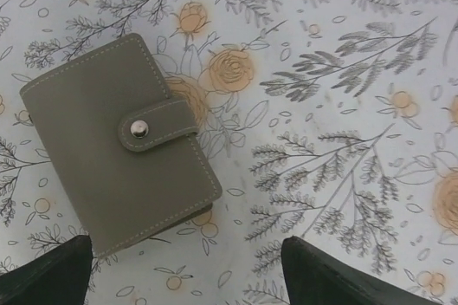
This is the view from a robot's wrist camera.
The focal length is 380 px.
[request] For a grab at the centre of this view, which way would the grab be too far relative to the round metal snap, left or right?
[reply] Right
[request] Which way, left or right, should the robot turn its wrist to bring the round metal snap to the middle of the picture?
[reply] Left
